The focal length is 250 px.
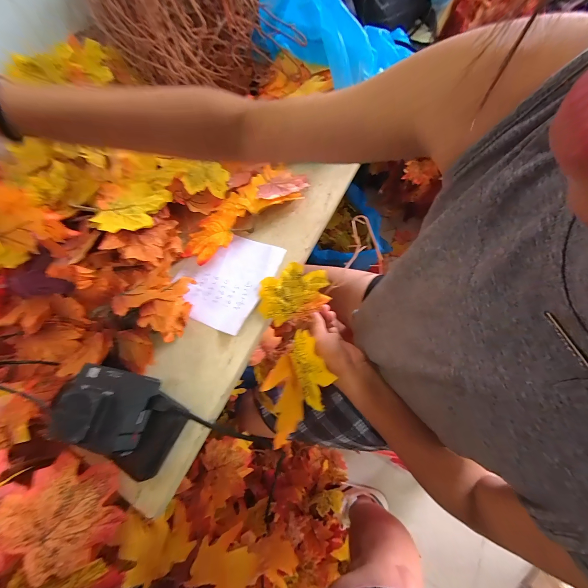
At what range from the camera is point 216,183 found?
41.2 cm

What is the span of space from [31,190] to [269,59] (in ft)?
1.417

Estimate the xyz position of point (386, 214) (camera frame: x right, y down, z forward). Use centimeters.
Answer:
(44.7, -38.5, 122.5)

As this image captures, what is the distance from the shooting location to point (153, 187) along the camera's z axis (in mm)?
378

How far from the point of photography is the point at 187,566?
35.8 cm

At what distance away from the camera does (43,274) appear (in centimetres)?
30.6

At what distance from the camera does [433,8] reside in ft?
1.776

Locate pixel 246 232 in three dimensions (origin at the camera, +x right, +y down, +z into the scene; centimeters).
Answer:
(-7.2, -9.3, 38.3)

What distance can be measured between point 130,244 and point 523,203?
39.2 centimetres

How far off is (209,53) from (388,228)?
1005mm

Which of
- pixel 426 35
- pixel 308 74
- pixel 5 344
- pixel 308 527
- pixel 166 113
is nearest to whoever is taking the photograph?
pixel 166 113

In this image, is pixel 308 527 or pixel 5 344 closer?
pixel 5 344

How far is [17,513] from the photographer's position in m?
0.208

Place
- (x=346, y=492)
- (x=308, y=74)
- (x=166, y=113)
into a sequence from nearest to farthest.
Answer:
(x=166, y=113), (x=308, y=74), (x=346, y=492)

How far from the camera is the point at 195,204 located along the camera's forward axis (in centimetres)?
40.6

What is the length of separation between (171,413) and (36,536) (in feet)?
0.419

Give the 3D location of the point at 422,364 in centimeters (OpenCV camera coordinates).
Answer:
(9.5, 5.2, 18.7)

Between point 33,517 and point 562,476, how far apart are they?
371mm

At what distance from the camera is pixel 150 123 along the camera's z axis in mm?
214

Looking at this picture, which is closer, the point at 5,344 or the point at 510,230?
the point at 510,230

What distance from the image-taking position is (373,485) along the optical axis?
0.848 m

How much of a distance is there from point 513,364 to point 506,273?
0.159ft

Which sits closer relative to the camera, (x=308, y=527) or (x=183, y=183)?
(x=183, y=183)
